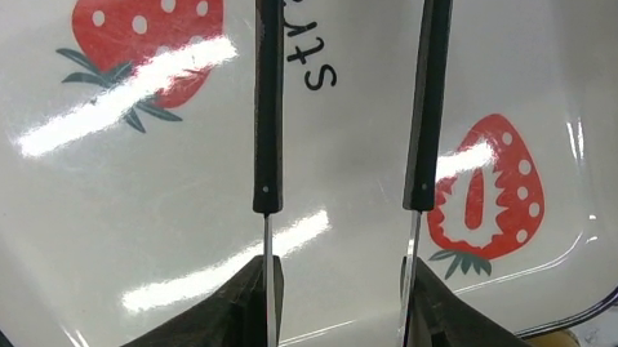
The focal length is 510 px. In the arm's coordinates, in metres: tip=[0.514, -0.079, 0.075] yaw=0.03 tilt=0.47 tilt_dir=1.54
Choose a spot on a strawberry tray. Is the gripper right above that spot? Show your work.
Strawberry tray: at (102, 30)
Where the gripper would land: (344, 200)
Offset right in the picture ≈ -0.078 m
Offset up in the picture ≈ 0.064 m
Picture right, in the arm's axes = (cos(yaw), sin(yaw)) = (cos(0.03), sin(0.03)) = (1.000, 0.030)
Picture up, in the arm's axes = (-sin(yaw), cos(yaw)) = (-0.030, 1.000)
Move = offset right · picture right + offset up · picture up = -0.078 · (1.000, 0.030) + 0.064 · (-0.030, 1.000) = (-0.080, 0.062) m
New position = tip + move = (0.514, -0.079) + (-0.080, 0.062) = (0.434, -0.017) m
Length of the move = √((-0.080)² + 0.062²) = 0.101 m
Lined up (within 0.02 m)? 0.101 ≥ 0.02, so no
